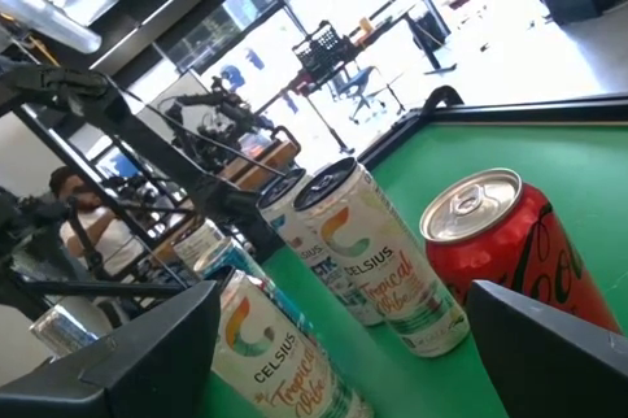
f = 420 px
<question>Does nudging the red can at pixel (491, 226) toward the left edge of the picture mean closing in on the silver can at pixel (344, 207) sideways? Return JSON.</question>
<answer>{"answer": "yes"}</answer>
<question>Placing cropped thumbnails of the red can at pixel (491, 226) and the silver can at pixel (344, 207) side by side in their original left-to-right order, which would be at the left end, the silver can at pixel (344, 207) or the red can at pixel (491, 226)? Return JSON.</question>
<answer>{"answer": "the silver can"}</answer>
